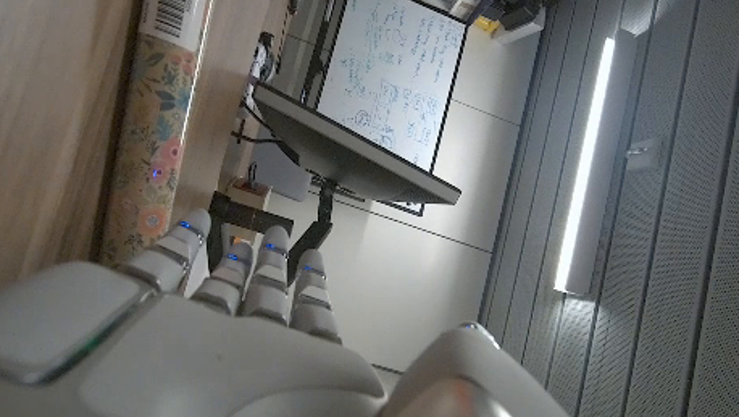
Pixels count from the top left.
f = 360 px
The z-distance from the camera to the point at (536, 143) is 244 centimeters.
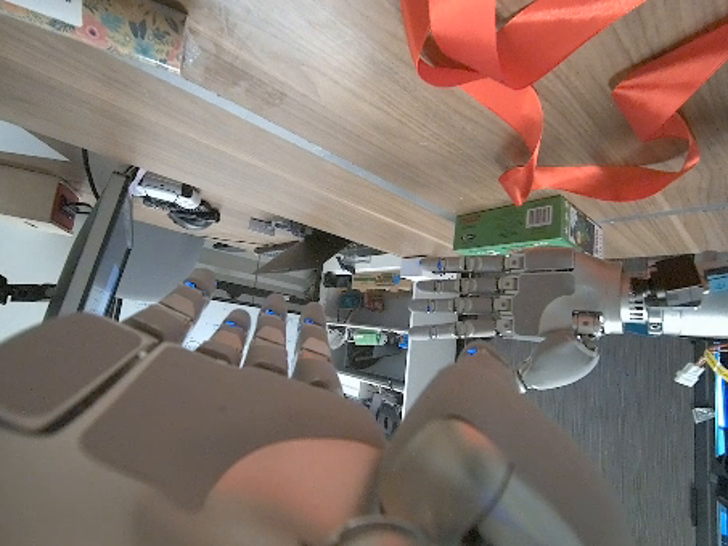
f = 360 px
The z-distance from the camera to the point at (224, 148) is 43 centimeters.
